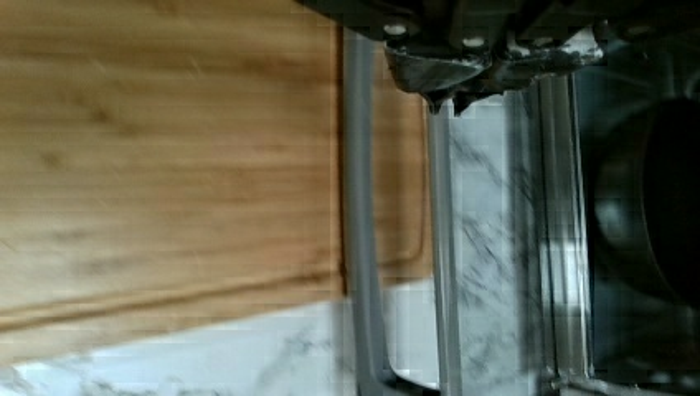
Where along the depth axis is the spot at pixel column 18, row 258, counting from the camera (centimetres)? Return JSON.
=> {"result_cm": 22.0}
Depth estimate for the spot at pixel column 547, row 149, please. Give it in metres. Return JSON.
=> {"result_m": 0.414}
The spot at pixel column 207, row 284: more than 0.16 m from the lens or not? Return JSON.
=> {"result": true}
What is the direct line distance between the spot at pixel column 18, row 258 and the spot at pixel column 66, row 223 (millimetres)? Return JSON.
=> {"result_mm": 23}
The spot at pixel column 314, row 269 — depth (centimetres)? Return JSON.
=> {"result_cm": 29.6}
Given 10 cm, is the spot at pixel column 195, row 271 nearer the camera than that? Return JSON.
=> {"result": false}
